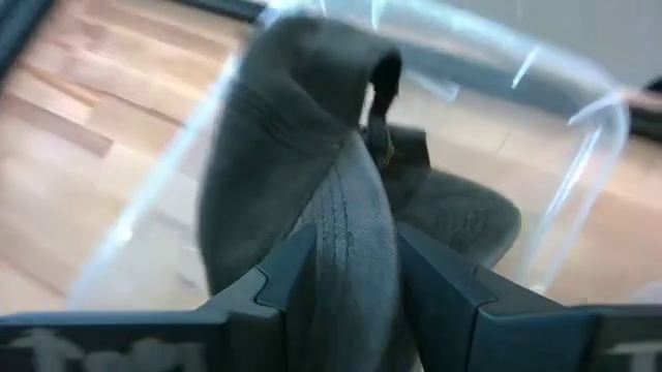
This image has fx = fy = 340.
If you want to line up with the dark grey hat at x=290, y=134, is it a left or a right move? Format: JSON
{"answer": "left"}
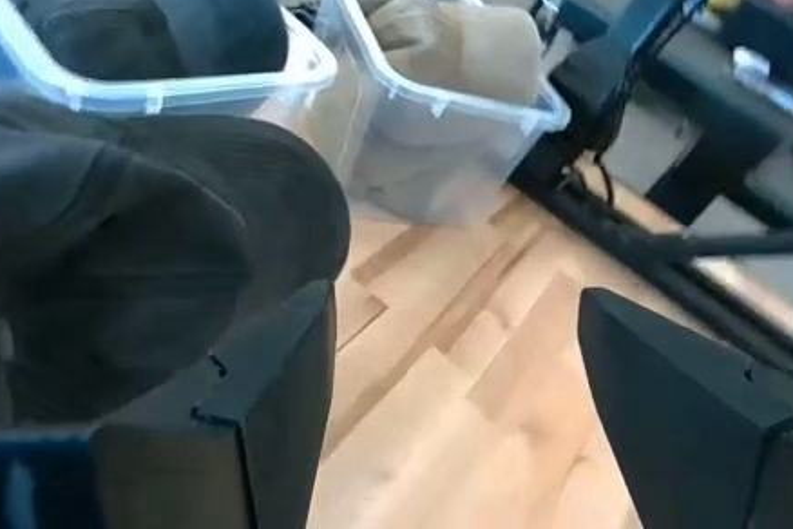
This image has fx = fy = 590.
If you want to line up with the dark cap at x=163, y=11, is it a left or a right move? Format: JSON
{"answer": "left"}
